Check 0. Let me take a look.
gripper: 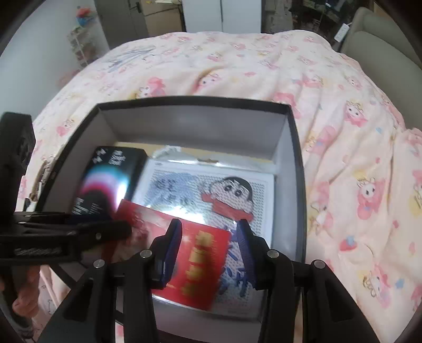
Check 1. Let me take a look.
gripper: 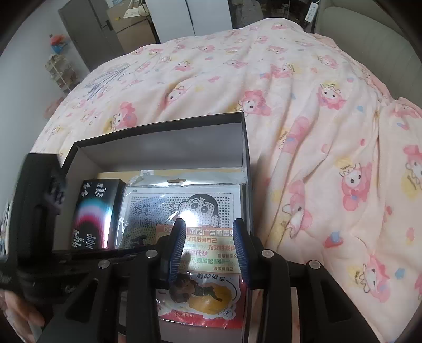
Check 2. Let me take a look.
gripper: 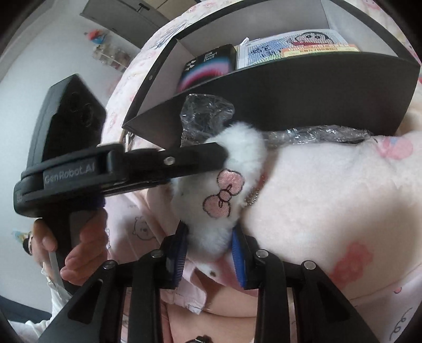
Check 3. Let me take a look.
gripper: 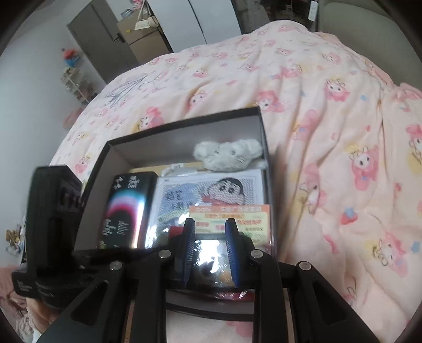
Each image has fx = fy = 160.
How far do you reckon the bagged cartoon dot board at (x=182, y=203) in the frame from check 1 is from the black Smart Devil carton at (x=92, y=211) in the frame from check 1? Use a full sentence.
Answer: The direct distance between the bagged cartoon dot board at (x=182, y=203) in the frame from check 1 and the black Smart Devil carton at (x=92, y=211) in the frame from check 1 works out to 0.154 m.
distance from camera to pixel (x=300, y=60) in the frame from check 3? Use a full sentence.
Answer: Pixel (x=300, y=60) in the frame from check 3 is at a depth of 0.340 m.
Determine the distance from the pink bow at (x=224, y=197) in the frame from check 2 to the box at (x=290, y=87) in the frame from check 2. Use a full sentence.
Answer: The Euclidean distance from the pink bow at (x=224, y=197) in the frame from check 2 to the box at (x=290, y=87) in the frame from check 2 measures 0.088 m.
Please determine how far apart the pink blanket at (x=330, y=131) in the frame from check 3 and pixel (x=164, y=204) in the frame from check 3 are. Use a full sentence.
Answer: The Euclidean distance from the pink blanket at (x=330, y=131) in the frame from check 3 to pixel (x=164, y=204) in the frame from check 3 measures 0.318 m.
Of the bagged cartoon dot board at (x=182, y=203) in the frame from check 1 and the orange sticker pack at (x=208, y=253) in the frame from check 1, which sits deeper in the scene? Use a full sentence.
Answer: Seen from the camera, of the bagged cartoon dot board at (x=182, y=203) in the frame from check 1 and the orange sticker pack at (x=208, y=253) in the frame from check 1 the further one is the bagged cartoon dot board.
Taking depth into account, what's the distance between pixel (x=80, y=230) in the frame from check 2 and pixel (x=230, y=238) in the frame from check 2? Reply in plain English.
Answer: Straight-line distance, pixel (x=80, y=230) in the frame from check 2 to pixel (x=230, y=238) in the frame from check 2: 0.115 m.
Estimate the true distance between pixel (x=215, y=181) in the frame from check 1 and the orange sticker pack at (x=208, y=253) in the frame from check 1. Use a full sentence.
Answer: Pixel (x=215, y=181) in the frame from check 1 and the orange sticker pack at (x=208, y=253) in the frame from check 1 are 0.091 m apart.
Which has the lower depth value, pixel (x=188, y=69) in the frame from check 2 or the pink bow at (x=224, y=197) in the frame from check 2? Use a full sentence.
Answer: Measured from the camera, the closer of pixel (x=188, y=69) in the frame from check 2 and the pink bow at (x=224, y=197) in the frame from check 2 is the pink bow at (x=224, y=197) in the frame from check 2.
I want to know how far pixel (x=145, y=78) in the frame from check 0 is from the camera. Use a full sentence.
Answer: The distance from the camera to pixel (x=145, y=78) in the frame from check 0 is 0.323 m.
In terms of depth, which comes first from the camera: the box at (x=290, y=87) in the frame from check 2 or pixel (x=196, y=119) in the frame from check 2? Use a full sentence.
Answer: Weighing the box at (x=290, y=87) in the frame from check 2 against pixel (x=196, y=119) in the frame from check 2 for camera distance, the nearer is the box at (x=290, y=87) in the frame from check 2.
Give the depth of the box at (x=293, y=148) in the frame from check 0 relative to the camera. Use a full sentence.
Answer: The box at (x=293, y=148) in the frame from check 0 sits 0.143 m from the camera.
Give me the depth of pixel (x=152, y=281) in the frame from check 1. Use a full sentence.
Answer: The distance from the camera to pixel (x=152, y=281) in the frame from check 1 comes out to 0.062 m.
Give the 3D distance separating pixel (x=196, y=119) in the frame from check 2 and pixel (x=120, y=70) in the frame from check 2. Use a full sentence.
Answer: The segment joining pixel (x=196, y=119) in the frame from check 2 and pixel (x=120, y=70) in the frame from check 2 has a length of 2.490 m.
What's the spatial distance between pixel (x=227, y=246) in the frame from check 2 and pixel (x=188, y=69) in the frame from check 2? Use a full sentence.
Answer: distance from pixel (x=227, y=246) in the frame from check 2 to pixel (x=188, y=69) in the frame from check 2 is roughly 0.286 m
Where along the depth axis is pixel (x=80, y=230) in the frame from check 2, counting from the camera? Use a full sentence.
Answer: In camera coordinates, pixel (x=80, y=230) in the frame from check 2 has a depth of 0.091 m.
